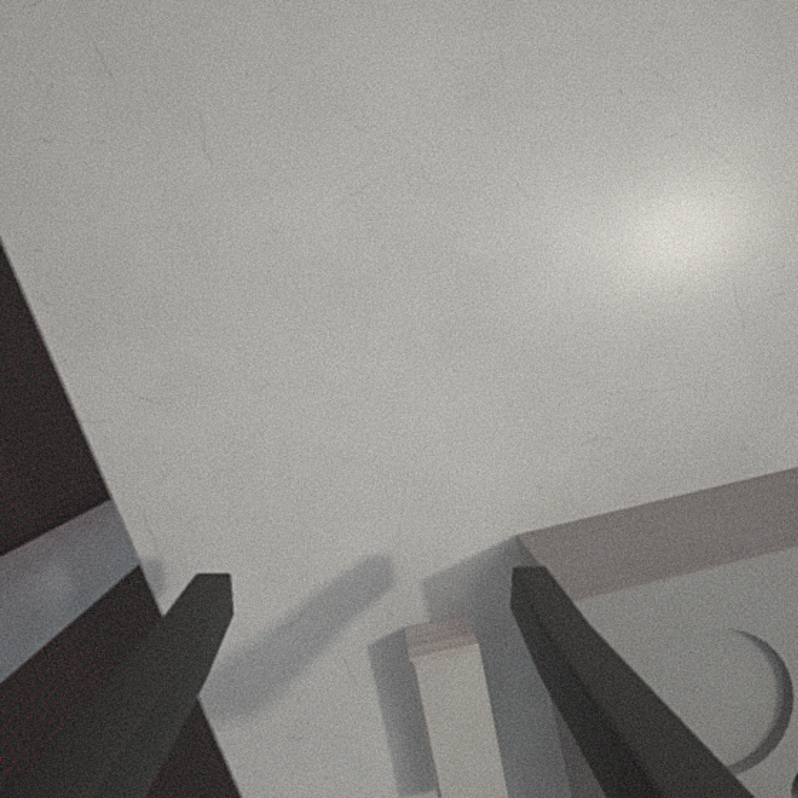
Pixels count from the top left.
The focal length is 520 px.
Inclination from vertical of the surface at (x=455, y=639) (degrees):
0
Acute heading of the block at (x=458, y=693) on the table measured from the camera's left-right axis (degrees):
79
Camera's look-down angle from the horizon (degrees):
85
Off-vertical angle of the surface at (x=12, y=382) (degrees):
0
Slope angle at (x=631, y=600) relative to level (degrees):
0
